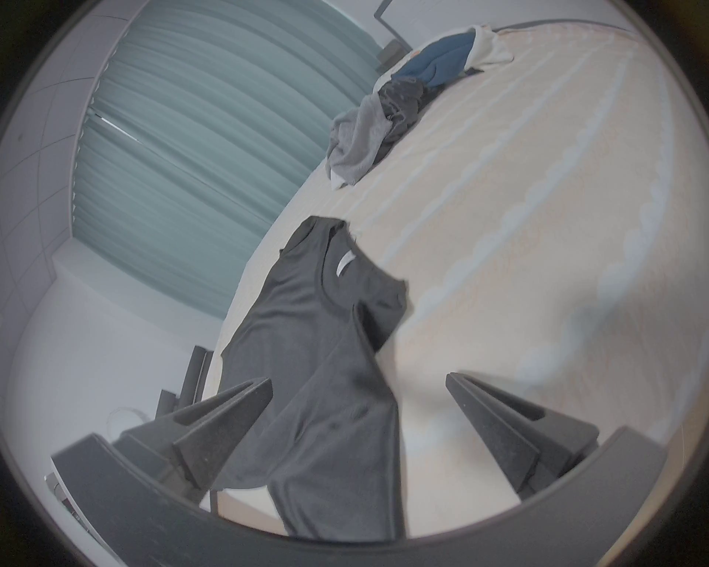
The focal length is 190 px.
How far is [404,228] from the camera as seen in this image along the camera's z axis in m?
0.190

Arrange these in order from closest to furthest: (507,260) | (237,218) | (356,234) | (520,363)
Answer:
(520,363) → (507,260) → (356,234) → (237,218)

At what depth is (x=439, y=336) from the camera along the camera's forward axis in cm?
11.5

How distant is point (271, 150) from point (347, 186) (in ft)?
4.270

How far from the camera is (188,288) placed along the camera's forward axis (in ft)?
5.941

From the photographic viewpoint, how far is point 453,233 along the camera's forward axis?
0.461 ft

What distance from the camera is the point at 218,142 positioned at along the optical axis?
106.1 centimetres

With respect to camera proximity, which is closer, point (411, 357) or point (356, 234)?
point (411, 357)

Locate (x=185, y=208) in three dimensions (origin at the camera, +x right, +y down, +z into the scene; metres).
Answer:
(-1.514, -0.673, 1.300)

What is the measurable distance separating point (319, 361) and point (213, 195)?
1.815m

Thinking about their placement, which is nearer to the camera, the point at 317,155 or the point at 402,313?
the point at 402,313

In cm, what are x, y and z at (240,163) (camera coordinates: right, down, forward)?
(-89.6, -94.1, 121.1)

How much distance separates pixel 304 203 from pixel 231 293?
6.059 ft

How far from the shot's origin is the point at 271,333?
31.4cm

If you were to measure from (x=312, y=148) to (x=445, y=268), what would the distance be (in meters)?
1.555

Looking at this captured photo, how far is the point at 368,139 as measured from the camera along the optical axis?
11.99 inches

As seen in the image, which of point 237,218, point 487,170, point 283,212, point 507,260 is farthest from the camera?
point 237,218

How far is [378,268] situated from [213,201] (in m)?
1.826

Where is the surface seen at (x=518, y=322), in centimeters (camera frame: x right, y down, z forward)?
(8.8, 2.1, 8.2)

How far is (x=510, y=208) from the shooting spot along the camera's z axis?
109mm

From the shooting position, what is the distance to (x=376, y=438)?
101 mm

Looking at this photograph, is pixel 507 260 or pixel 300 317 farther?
pixel 300 317

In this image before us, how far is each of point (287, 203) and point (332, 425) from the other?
65.00 inches
